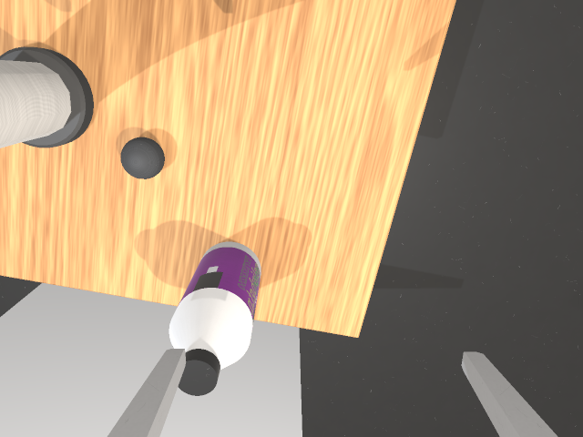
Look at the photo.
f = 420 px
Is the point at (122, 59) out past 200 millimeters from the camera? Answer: yes
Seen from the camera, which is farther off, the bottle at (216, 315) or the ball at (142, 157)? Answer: the ball
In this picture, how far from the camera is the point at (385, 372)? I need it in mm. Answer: approx. 1467 millimeters
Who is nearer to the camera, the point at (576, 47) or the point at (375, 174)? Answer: the point at (375, 174)
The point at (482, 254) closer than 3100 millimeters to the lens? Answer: yes
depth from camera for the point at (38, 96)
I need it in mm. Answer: approx. 336 millimeters
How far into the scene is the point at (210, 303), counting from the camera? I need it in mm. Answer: approx. 332 millimeters
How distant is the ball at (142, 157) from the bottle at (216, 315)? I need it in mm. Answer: approx. 162 millimeters
